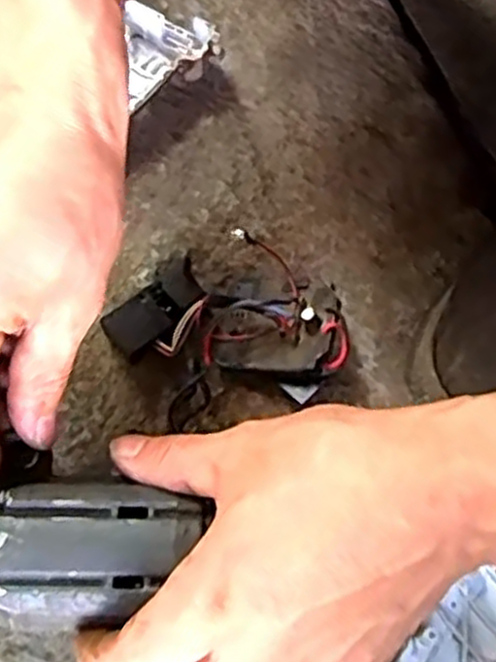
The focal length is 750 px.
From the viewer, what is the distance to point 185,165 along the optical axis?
43.9 centimetres

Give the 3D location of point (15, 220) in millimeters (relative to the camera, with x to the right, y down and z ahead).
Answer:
(-82, -39, 263)

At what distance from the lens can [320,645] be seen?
0.26 m

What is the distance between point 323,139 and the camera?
45.7 cm

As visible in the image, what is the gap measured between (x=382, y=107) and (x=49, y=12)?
0.26 metres

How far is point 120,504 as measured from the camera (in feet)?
0.99

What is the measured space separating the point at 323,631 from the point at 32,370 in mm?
145

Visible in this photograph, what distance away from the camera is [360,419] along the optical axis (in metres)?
0.26

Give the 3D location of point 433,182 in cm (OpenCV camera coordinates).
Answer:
(11.5, -9.3, 46.2)

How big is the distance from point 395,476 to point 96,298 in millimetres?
134

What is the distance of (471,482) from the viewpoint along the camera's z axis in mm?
234

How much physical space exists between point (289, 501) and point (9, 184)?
14.7 centimetres

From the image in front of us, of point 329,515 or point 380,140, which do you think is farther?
point 380,140

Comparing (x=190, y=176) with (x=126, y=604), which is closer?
(x=126, y=604)

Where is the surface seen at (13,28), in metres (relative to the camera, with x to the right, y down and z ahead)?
(-0.088, -0.114, 0.276)

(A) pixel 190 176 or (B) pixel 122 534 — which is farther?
(A) pixel 190 176

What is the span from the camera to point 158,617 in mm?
261

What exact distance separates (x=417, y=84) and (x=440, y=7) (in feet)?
0.24

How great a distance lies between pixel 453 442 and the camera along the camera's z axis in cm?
24.1

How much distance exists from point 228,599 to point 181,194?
0.25 m

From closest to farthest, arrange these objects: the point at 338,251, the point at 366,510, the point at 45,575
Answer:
the point at 366,510 < the point at 45,575 < the point at 338,251

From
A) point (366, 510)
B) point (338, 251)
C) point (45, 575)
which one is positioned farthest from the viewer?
point (338, 251)

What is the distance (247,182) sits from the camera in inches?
17.39
